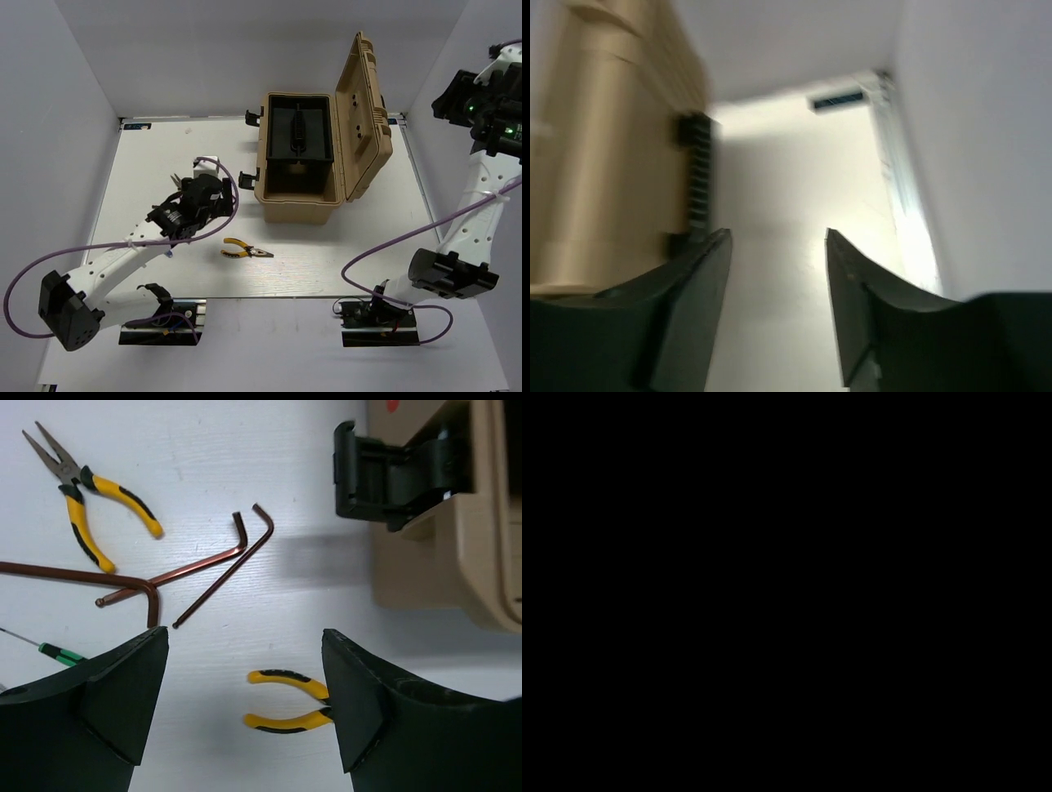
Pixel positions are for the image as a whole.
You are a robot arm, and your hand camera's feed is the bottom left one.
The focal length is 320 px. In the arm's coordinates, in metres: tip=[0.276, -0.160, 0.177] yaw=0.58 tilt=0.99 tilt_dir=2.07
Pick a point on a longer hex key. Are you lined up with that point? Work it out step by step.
Longer hex key: pixel (73, 575)
Where the gripper would land, going straight down: (232, 632)
Offset right in the image ≈ -0.152 m
Offset up in the image ≈ 0.054 m
Image right, in the arm's axes = (cos(yaw), sin(yaw)) = (cos(0.58), sin(0.58)) = (0.836, 0.548)
Image up, in the arm's axes = (-sin(yaw), cos(yaw)) = (-0.548, 0.836)
Move = offset right × image right + offset up × image up = -0.152 × (0.836, 0.548) + 0.054 × (-0.548, 0.836) = (-0.157, -0.038) m
Target = tip + move = (0.276, -0.160) + (-0.157, -0.038) = (0.119, -0.198) m
Length of the move = √((-0.157)² + (-0.038)²) = 0.162 m
Lined up (within 0.02 m)? 0.162 ≥ 0.02, so no
